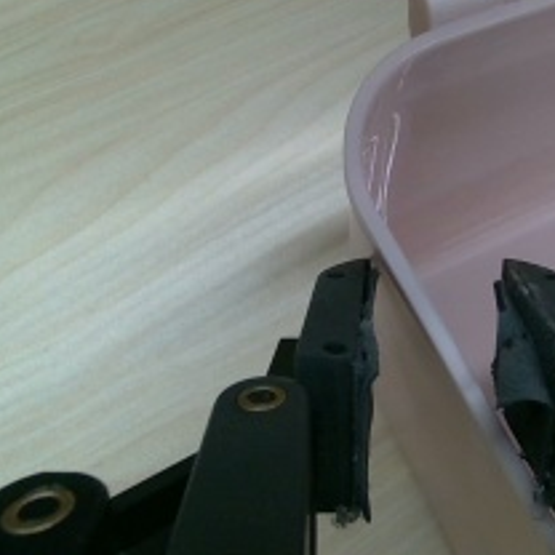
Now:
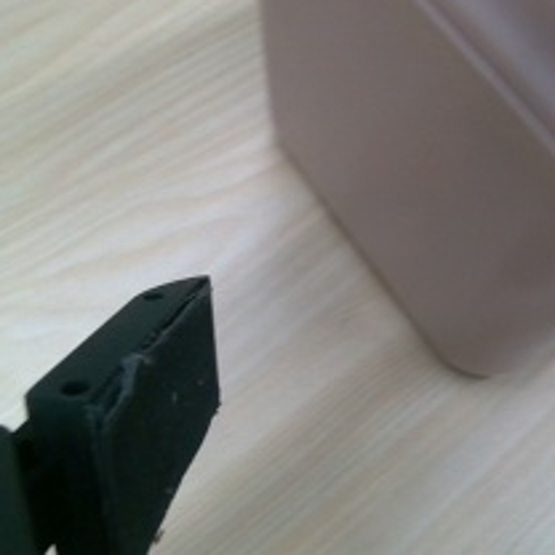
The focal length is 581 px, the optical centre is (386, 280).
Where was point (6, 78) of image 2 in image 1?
[60, 226]
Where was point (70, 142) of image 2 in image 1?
[122, 319]
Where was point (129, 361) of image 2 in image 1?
on the gripper
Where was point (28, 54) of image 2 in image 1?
[86, 195]
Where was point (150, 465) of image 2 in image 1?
on the gripper
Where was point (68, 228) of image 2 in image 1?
[110, 433]
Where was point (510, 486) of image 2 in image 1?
out of view
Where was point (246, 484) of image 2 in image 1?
out of view
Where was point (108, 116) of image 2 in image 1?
[166, 286]
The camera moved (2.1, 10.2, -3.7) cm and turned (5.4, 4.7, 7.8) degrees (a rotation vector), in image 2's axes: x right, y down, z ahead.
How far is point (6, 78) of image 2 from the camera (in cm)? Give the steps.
In image 1: (60, 226)
Lens distortion: small
With the camera's turn undone = (60, 226) rotated by (-5.4, -4.7, -7.8) degrees = (-6, 330)
Shift in y = 330 - 78 = 252 px
Pixels from centre = 330 - 280 = 50 px
Depth = (focal length × move down - pixels from centre × move ahead) / shift = (581 × 10.2 - 50 × (-3.7)) / 252 = (5926.2 - (-185)) / 252 = 6111.2 / 252 = 24.3 cm
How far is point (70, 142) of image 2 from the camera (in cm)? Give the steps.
In image 1: (122, 319)
Lens distortion: small
With the camera's turn undone = (122, 319) rotated by (-5.4, -4.7, -7.8) degrees = (70, 418)
Shift in y = 418 - 142 = 276 px
Pixels from centre = 418 - 280 = 138 px
Depth = (focal length × move down - pixels from centre × move ahead) / shift = (581 × 10.2 - 138 × (-3.7)) / 276 = (5926.2 - (-510.6)) / 276 = 6436.8 / 276 = 23.3 cm
